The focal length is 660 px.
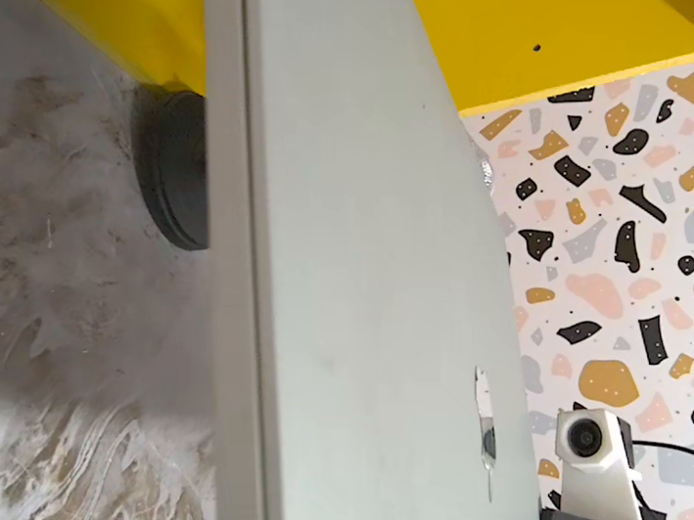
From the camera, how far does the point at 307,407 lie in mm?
73

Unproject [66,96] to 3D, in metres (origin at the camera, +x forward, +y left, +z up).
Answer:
(0.386, 0.166, 0.089)

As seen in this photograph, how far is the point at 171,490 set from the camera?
42.9cm

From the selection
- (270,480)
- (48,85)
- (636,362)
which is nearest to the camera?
(270,480)

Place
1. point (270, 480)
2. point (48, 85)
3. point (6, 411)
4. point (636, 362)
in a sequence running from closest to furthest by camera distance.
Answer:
point (270, 480) → point (6, 411) → point (48, 85) → point (636, 362)

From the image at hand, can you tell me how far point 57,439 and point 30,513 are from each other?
0.122 ft

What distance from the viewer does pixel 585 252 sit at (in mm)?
808

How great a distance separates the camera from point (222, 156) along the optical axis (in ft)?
0.24

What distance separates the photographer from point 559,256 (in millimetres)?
816

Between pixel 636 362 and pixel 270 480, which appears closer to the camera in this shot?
pixel 270 480

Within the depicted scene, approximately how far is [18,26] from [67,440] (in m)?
0.21

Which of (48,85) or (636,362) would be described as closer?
(48,85)

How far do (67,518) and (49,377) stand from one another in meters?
0.07

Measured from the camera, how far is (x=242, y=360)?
0.222ft

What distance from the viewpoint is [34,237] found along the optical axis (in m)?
0.35

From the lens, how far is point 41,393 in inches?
13.32

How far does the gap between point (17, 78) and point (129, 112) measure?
95 millimetres

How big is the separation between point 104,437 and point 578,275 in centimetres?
60.6

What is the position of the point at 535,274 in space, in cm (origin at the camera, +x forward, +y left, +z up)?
(82.0, -23.2, -1.9)

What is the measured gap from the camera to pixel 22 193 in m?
0.34

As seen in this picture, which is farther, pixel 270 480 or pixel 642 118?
pixel 642 118

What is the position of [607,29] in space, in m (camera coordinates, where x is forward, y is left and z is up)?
(0.498, -0.193, 0.159)

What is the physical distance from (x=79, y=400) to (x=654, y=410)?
642 millimetres
